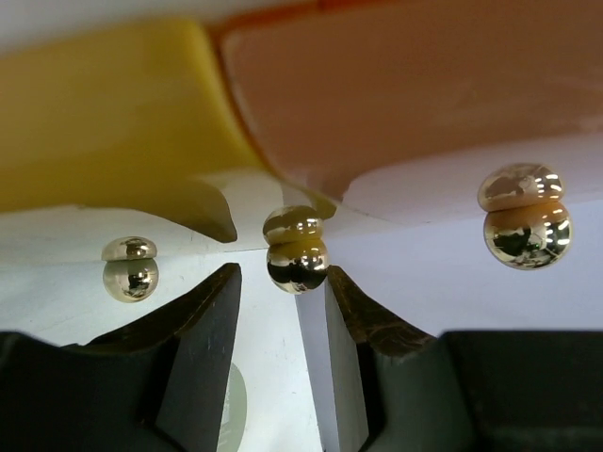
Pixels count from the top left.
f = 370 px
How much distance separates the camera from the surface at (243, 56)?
4.8 centimeters
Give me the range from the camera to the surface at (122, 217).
11.2 centimeters
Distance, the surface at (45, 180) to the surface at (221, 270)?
6.5 centimeters
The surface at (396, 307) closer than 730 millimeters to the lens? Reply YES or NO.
YES
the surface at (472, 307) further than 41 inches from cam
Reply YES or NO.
NO
